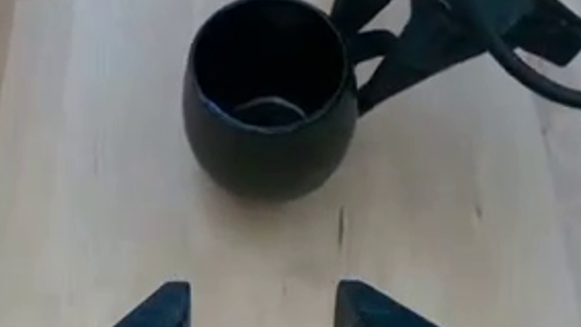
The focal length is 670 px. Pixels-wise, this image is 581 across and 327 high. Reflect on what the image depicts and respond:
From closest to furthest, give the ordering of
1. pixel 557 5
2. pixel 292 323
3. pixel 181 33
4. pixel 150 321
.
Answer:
pixel 150 321 → pixel 557 5 → pixel 292 323 → pixel 181 33

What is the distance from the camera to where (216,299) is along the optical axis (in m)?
0.409

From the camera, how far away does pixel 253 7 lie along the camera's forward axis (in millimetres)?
381

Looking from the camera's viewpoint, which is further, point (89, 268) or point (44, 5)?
point (44, 5)

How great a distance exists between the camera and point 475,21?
0.294 m

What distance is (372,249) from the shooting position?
43.0 centimetres

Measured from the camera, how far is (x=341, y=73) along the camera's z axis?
36.7 centimetres

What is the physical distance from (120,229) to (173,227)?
35mm

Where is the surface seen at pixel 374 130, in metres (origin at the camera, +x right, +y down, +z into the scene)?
(0.055, -0.022, 0.467)

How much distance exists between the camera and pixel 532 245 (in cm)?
43.7

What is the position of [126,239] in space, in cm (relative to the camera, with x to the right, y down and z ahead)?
(-10.8, 4.9, 42.2)

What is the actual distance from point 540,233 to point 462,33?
166 millimetres

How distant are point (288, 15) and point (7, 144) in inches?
8.58

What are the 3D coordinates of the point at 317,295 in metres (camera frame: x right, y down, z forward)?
(0.015, 0.082, 0.415)

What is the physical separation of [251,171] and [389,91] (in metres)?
0.086

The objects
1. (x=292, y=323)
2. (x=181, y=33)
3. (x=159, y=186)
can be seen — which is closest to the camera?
(x=292, y=323)

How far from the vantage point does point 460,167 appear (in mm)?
458

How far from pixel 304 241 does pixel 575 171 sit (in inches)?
7.25

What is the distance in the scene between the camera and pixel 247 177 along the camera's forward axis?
371 mm

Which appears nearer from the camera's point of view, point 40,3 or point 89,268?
point 89,268

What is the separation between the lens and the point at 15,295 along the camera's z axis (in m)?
0.401

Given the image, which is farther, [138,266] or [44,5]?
[44,5]

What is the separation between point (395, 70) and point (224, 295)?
169 millimetres
